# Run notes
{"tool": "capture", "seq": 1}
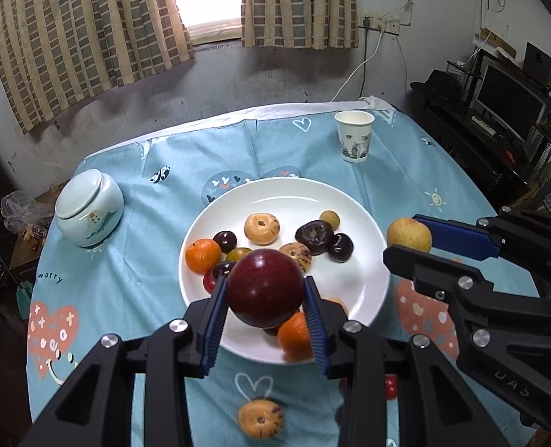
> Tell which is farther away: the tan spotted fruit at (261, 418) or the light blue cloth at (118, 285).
Of the tan spotted fruit at (261, 418) and the light blue cloth at (118, 285), the one sitting further away is the light blue cloth.
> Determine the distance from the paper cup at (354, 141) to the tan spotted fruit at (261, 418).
distance from the paper cup at (354, 141) to the tan spotted fruit at (261, 418) is roughly 41.8 centimeters
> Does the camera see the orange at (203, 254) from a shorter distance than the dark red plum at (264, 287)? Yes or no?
No.
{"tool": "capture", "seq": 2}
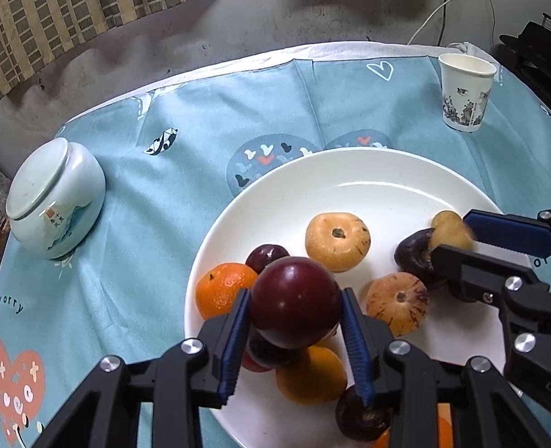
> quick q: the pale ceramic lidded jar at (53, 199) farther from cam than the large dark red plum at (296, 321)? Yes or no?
Yes.
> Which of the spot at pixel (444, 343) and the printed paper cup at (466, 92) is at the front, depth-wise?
Between the spot at pixel (444, 343) and the printed paper cup at (466, 92), the one closer to the camera is the spot at pixel (444, 343).
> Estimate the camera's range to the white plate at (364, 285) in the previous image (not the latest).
Measured from the camera, the white plate at (364, 285) in the previous image (not the latest) is 26.6 centimeters away.
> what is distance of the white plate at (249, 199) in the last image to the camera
Along the camera's viewing axis, the white plate at (249, 199) in the last image is 21.4 centimeters out.
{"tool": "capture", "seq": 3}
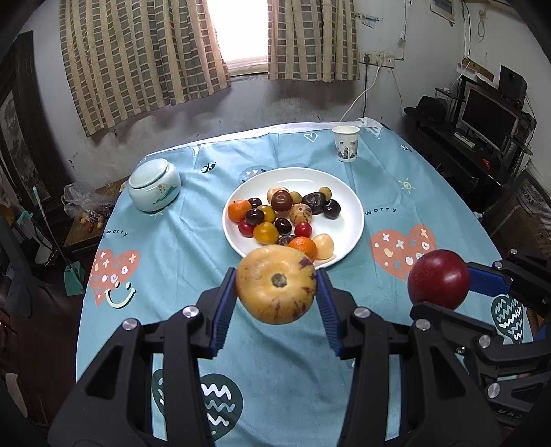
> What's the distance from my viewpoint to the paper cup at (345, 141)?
Seen from the camera, the paper cup at (345, 141) lies at a depth of 47.8 centimeters.
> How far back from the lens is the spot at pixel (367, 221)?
The spot at pixel (367, 221) appears at a camera distance of 38.4 centimeters.
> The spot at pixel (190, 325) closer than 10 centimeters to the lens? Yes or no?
Yes.
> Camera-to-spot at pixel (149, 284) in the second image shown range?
From where the picture was taken, the spot at pixel (149, 284) in the second image shown is about 21.6 centimeters away.
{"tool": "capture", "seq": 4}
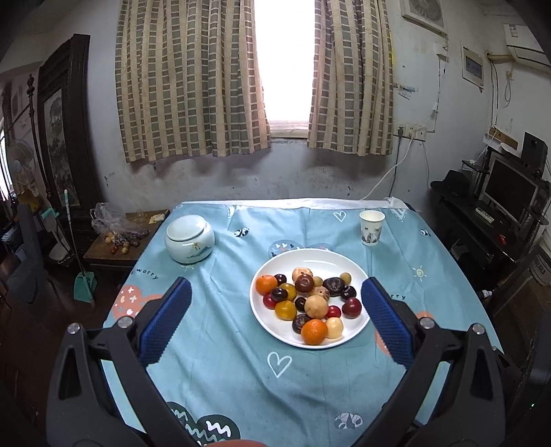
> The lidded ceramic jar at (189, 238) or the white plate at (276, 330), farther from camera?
When the lidded ceramic jar at (189, 238) and the white plate at (276, 330) are compared by camera distance, the farther is the lidded ceramic jar.
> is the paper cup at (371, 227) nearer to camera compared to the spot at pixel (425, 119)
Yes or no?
Yes.
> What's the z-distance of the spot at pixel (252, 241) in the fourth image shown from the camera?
The depth at the spot at pixel (252, 241) in the fourth image shown is 58.0 centimeters.
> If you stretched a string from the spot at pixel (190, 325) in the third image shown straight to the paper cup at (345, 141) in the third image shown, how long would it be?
The distance from the spot at pixel (190, 325) in the third image shown to the paper cup at (345, 141) in the third image shown is 51.2 centimeters.
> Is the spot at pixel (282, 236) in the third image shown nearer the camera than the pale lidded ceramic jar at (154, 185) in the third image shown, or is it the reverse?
Between the spot at pixel (282, 236) in the third image shown and the pale lidded ceramic jar at (154, 185) in the third image shown, the lens is nearest to the spot at pixel (282, 236) in the third image shown.
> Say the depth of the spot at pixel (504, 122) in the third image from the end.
The depth at the spot at pixel (504, 122) in the third image from the end is 26.2 centimeters.
